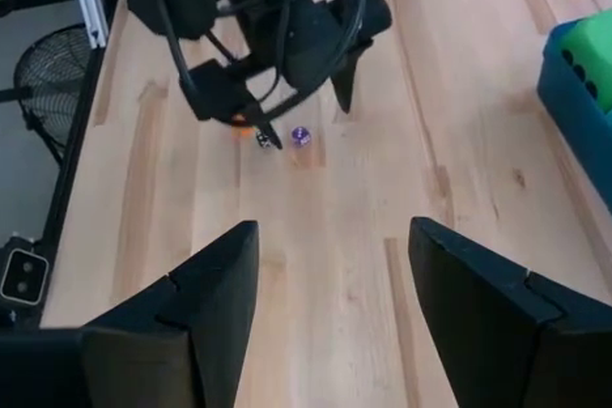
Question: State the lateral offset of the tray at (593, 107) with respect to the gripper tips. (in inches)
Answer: It's 8.7 inches right.

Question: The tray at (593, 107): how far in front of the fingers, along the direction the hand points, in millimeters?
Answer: 237 millimeters from the fingertips.

